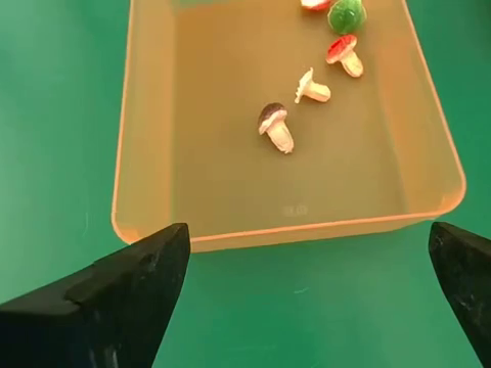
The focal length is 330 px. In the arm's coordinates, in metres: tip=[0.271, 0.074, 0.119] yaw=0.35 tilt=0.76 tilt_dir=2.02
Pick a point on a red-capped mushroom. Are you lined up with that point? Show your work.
Red-capped mushroom: pixel (341, 50)
Spot straight below the gripper: (309, 281)
Gap right in the picture ≈ 0.031 m
Gap up in the picture ≈ 0.176 m
Picture right, in the arm's axes = (cos(yaw), sin(yaw)) = (cos(0.35), sin(0.35)) = (0.939, 0.343)
Picture up, in the arm's axes = (-sin(yaw), cos(yaw)) = (-0.343, 0.939)
Move = gap right × picture right + gap up × picture up = 0.031 × (0.939, 0.343) + 0.176 × (-0.343, 0.939) = (-0.031, 0.176) m
New position = tip + move = (0.271, 0.074) + (-0.031, 0.176) = (0.240, 0.250) m
Distance to move = √((-0.031)² + 0.176²) = 0.179 m
Lined up (within 0.02 m)? 0.179 ≥ 0.02, so no
